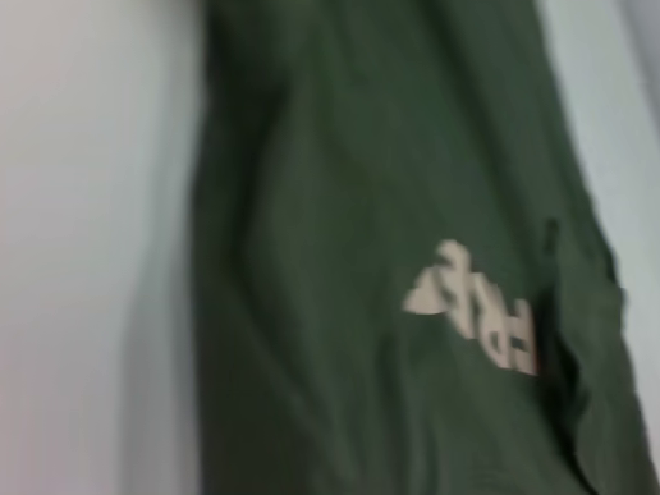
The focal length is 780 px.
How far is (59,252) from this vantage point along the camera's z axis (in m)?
0.204

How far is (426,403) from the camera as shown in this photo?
329mm

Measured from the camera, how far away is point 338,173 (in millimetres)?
317

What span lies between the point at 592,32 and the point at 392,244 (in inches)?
26.39

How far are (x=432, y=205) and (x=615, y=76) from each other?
0.630m

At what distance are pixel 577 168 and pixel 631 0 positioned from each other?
0.628m

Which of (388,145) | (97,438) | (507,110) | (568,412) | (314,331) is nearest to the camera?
(97,438)

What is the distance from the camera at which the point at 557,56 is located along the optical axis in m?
0.723

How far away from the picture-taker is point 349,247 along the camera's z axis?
0.311 meters

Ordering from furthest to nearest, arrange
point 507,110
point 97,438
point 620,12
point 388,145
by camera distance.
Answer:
point 620,12 > point 507,110 > point 388,145 > point 97,438

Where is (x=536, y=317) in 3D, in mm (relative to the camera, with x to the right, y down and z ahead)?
(124, 42, 470)

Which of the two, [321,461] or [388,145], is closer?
[321,461]

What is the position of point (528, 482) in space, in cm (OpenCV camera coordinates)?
(9.8, 11.6, 38.9)

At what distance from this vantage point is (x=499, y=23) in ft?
1.957

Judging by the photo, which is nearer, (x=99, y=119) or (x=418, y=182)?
(x=99, y=119)

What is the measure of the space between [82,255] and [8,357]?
37mm

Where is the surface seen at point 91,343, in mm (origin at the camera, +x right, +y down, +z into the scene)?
(-62, 25, 203)

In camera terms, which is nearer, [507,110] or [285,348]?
[285,348]

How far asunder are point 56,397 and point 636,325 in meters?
0.559

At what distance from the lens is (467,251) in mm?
417

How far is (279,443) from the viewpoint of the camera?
0.216 metres

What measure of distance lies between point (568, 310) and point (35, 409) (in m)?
0.387

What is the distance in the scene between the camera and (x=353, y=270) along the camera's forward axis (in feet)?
1.017
